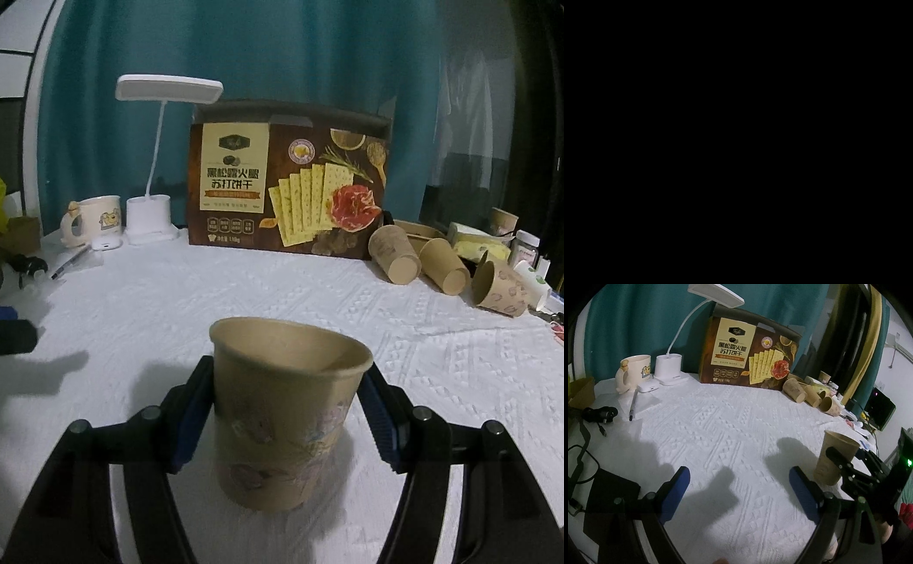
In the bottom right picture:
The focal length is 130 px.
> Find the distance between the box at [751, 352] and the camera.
about 36.7 centimetres
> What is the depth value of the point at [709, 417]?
about 26.5 centimetres
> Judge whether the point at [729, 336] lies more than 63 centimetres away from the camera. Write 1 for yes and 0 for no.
0
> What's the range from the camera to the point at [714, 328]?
about 28.3 centimetres
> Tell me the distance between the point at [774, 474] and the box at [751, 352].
about 35.9 centimetres
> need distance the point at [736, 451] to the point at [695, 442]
about 6.9 centimetres
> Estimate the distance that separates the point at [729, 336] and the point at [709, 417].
about 25.1 centimetres
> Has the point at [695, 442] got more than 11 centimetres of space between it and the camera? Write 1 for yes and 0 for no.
1
